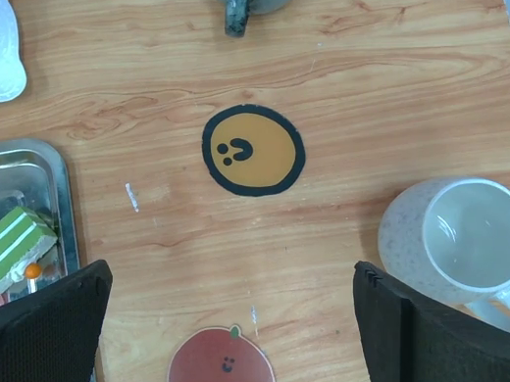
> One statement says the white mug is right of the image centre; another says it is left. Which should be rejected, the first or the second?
The second.
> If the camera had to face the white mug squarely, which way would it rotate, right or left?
Right.
